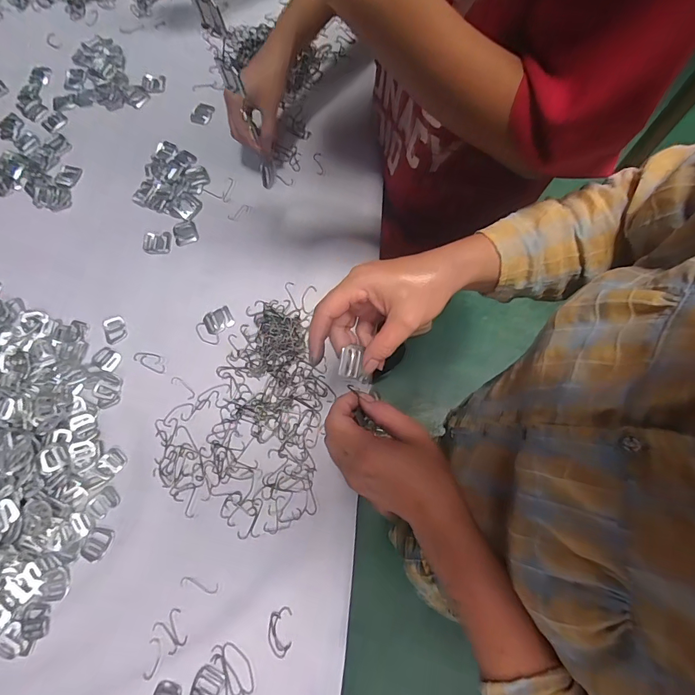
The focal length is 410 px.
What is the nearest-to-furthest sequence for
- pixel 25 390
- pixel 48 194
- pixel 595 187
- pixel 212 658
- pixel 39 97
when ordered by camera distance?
pixel 595 187 < pixel 212 658 < pixel 25 390 < pixel 48 194 < pixel 39 97

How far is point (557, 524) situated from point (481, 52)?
0.316m

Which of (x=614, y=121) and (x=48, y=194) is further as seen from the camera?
(x=48, y=194)

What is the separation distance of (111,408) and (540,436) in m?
0.460

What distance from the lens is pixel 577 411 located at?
0.256 metres

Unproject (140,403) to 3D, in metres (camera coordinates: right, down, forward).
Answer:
(-0.247, 0.067, 0.489)

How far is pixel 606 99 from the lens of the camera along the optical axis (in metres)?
0.253

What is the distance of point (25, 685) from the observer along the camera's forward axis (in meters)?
0.404

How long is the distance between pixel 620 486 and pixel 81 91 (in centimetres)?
83.3

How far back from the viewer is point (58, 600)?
0.426 m

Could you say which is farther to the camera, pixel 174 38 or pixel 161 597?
pixel 174 38

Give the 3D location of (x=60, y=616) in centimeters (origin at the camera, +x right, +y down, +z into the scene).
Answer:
(-29.6, 27.7, 42.2)

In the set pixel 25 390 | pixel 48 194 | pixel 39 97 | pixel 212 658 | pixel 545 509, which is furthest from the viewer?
pixel 39 97

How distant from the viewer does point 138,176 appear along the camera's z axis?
0.585 meters

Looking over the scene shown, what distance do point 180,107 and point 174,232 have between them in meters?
0.220

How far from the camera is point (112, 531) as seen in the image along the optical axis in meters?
0.448

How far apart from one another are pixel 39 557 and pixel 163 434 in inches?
6.70

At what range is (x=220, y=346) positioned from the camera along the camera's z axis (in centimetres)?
50.8

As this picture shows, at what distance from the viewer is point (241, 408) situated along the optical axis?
484mm

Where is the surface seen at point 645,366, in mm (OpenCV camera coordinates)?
(167, 11, 229)

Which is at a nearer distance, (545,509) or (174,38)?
(545,509)

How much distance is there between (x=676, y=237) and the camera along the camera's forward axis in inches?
9.87

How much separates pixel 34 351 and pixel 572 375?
1.894ft
